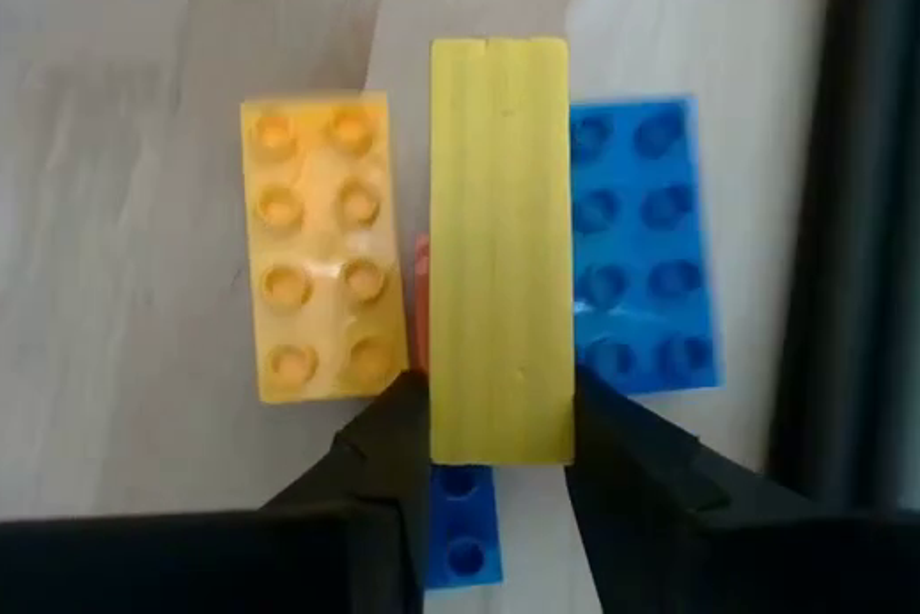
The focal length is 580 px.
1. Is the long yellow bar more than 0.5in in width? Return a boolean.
True
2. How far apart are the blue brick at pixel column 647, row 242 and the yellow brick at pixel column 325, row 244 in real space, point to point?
Roughly 2.6in.
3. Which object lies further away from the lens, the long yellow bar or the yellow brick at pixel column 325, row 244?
The yellow brick.
